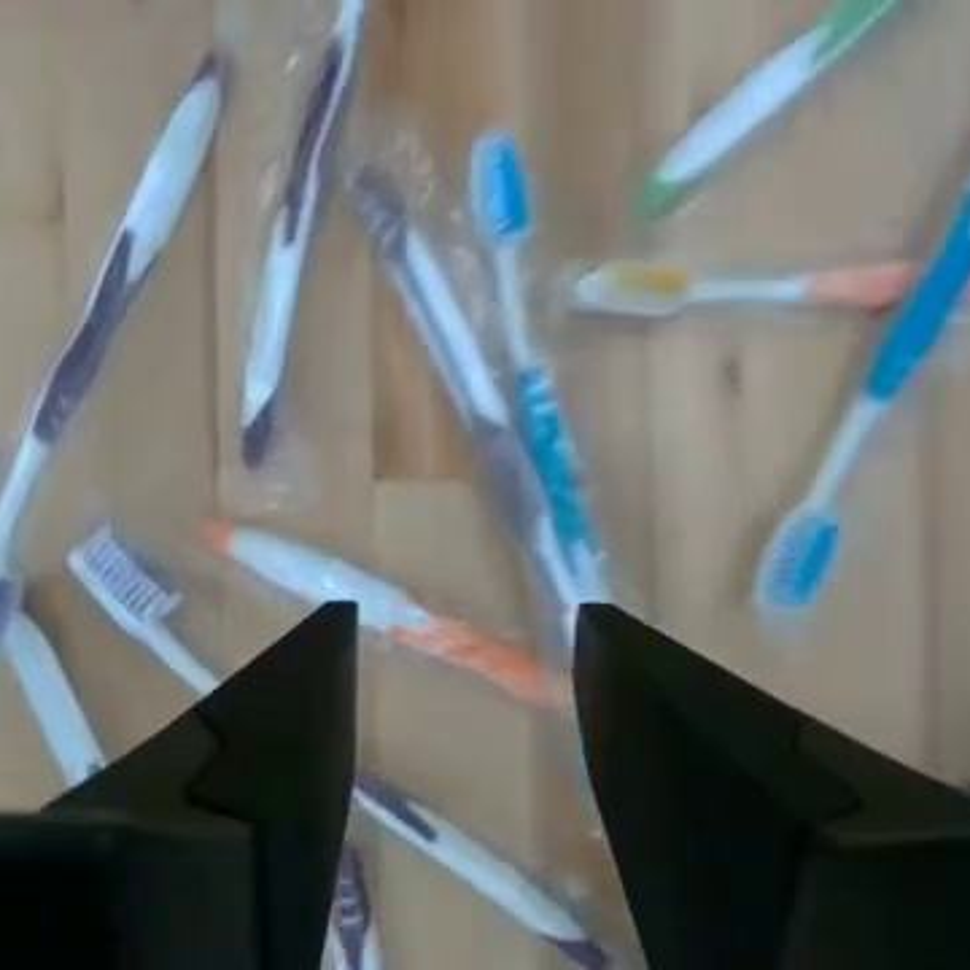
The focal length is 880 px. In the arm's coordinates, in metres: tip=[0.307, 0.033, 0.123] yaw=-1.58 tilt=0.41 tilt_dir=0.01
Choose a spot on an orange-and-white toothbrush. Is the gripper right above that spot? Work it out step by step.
Orange-and-white toothbrush: at (392, 626)
Going straight down, the gripper lands at: (426, 579)
Error right in the picture ≈ -0.010 m
Error up in the picture ≈ -0.013 m
Picture right, in the arm's axes = (cos(yaw), sin(yaw)) = (cos(-1.58), sin(-1.58)) = (-0.009, -1.000)
Picture up, in the arm's axes = (-sin(yaw), cos(yaw)) = (1.000, -0.009)
Move = error right × picture right + error up × picture up = -0.010 × (-0.009, -1.000) + (-0.013) × (1.000, -0.009) = (-0.013, 0.010) m
New position = tip + move = (0.307, 0.033) + (-0.013, 0.010) = (0.294, 0.043) m
Distance to move = √((-0.013)² + 0.010²) = 0.016 m
Lined up (within 0.02 m)? 0.016 < 0.02, so yes
